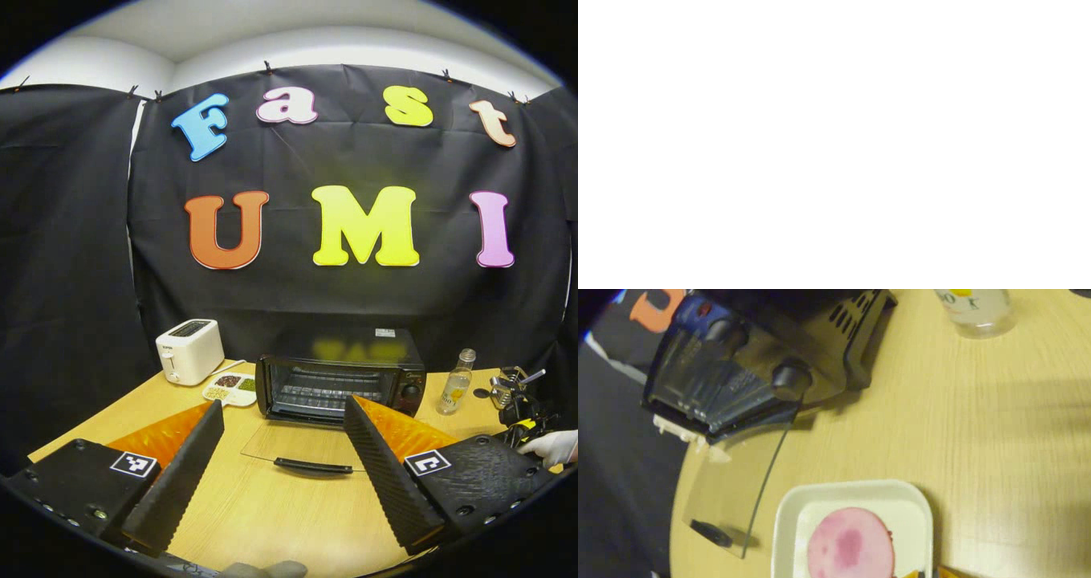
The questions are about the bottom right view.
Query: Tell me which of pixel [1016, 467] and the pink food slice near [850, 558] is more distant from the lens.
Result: the pink food slice near [850, 558]
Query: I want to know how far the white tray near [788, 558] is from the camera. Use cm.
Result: 18.7 cm
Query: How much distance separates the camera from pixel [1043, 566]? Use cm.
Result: 7.6 cm
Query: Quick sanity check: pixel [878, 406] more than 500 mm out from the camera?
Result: no
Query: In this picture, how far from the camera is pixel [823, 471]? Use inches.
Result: 8.6 in
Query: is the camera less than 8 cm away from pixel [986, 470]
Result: no
